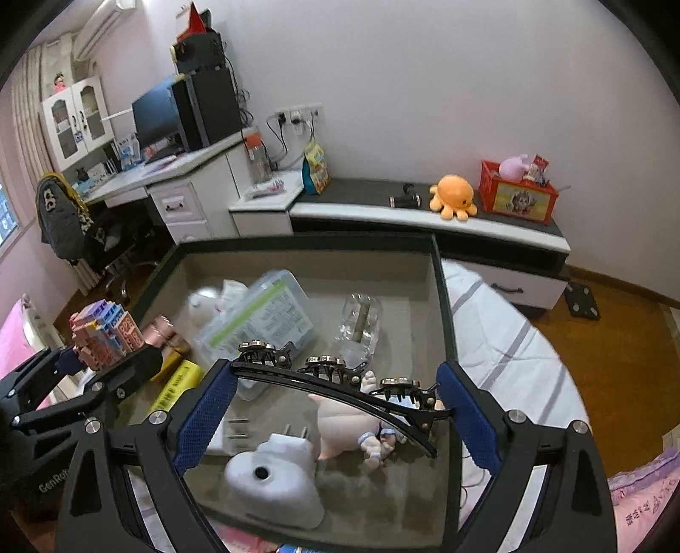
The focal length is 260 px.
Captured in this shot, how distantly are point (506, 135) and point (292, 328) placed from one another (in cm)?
121.2

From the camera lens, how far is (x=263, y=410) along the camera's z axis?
0.586ft

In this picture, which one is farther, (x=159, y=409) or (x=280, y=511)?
(x=159, y=409)

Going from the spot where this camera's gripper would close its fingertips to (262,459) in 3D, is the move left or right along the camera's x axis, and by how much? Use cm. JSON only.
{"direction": "left", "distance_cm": 3.9}

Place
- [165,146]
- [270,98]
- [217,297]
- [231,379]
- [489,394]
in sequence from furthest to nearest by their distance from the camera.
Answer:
[165,146], [270,98], [217,297], [231,379], [489,394]

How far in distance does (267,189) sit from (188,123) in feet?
1.618

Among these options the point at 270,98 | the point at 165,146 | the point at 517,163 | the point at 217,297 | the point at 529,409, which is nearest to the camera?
the point at 529,409

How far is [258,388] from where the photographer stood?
17.9 cm

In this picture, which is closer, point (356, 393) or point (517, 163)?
point (356, 393)

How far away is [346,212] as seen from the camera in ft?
3.152

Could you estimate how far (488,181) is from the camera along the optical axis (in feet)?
2.760

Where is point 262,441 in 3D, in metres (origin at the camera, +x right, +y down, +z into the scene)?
(-0.053, 0.107, 0.161)

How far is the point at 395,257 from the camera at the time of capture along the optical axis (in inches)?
9.23

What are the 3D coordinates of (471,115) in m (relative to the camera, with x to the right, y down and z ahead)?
(0.575, -0.742, 0.807)

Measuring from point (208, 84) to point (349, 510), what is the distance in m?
1.323

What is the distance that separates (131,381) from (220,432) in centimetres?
7.5

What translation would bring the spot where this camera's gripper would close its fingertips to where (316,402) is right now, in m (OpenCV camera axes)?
(-0.015, 0.044, 0.051)

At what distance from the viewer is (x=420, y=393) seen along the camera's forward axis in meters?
0.100

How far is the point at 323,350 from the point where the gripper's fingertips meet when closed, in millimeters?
84

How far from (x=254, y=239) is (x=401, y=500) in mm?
253

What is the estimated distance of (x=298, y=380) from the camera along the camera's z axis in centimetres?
9.9

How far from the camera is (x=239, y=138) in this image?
1.017 m

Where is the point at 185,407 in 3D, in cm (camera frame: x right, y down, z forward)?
(-5.0, 3.9, 7.1)

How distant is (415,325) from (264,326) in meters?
0.125

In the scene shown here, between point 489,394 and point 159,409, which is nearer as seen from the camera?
point 489,394

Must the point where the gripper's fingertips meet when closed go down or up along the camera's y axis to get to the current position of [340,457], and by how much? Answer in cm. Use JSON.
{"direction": "down", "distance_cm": 7.3}

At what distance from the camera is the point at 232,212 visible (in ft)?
3.538
